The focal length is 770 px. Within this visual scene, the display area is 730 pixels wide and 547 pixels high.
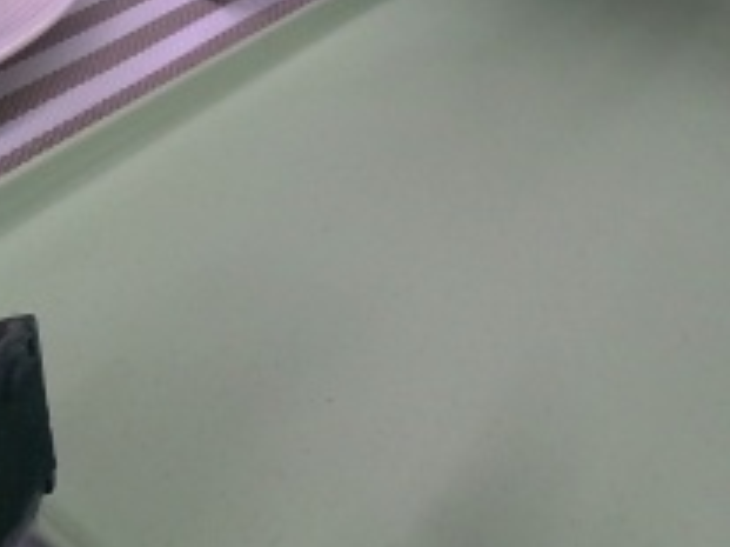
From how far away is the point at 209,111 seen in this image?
0.797 ft

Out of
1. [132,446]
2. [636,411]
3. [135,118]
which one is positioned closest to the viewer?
[132,446]

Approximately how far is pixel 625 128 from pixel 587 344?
103 millimetres

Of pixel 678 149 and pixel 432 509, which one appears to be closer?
pixel 432 509

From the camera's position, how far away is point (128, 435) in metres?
0.166

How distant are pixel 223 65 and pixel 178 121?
26mm

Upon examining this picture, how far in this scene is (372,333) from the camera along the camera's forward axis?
0.642 ft

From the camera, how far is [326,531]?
0.159 metres

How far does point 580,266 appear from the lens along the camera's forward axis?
22.3 cm

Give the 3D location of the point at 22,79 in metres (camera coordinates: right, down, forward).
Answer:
(-0.111, -0.063, 0.246)

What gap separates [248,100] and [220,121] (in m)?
0.014

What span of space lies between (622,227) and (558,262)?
2.9 cm

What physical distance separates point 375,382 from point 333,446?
2.1cm

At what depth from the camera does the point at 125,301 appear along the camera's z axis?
19.0 cm

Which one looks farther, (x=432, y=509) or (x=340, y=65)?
(x=340, y=65)

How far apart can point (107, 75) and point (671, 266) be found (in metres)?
0.189

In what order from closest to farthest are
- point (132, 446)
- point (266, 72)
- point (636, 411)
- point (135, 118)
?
point (132, 446)
point (636, 411)
point (135, 118)
point (266, 72)

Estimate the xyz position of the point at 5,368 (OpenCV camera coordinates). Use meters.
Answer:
(-0.036, 0.010, 0.076)

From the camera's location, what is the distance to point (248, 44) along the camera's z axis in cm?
25.5

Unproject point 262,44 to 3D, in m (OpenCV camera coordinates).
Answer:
(-0.035, -0.077, 0.259)

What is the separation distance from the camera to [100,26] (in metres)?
0.272

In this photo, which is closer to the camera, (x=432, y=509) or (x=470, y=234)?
(x=432, y=509)

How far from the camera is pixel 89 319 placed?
7.28 inches
